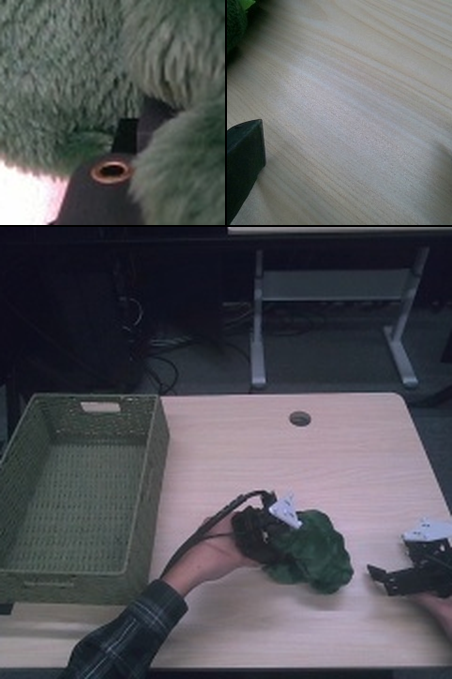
Give me the range from the camera to the spot at x=170, y=144. In cm, please. No need to be exact. Format: JSON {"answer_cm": 7}
Depth check: which is nearer the camera, the spot at x=189, y=133 or the spot at x=82, y=5? Format: JSON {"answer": "spot at x=189, y=133"}
How far away does the spot at x=75, y=114 sit from the point where this was shot? In cm, please. No need to be exact. Format: JSON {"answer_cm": 10}
How far does the spot at x=170, y=144 sit from the spot at x=38, y=94? In cm, please. No need to be exact. Format: JSON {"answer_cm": 3}
